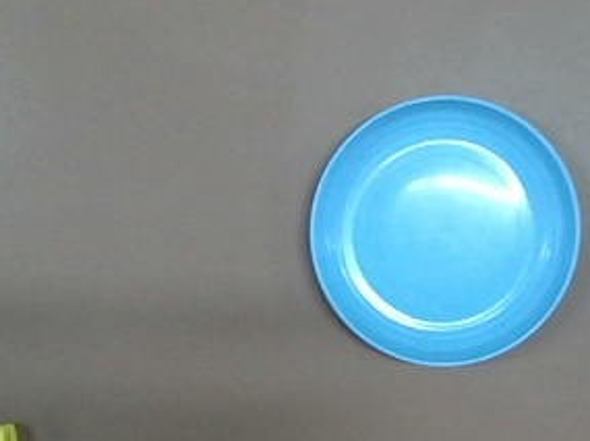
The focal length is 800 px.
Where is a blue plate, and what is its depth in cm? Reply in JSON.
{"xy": [448, 222], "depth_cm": 60.2}
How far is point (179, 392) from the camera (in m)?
0.627
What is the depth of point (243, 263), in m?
0.615
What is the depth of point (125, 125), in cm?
60.5
